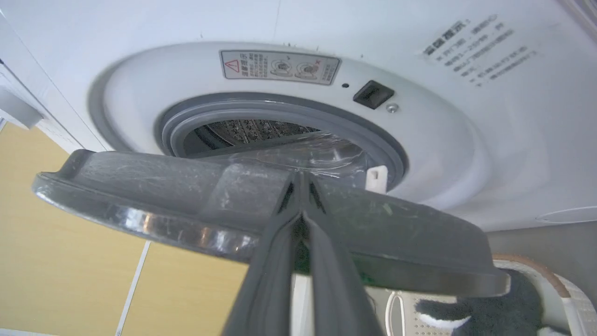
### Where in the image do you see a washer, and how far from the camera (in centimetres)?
[490, 153], 19.9 cm

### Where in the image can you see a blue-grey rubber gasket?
[280, 110]

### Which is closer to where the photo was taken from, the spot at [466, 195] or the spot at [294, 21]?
The spot at [294, 21].

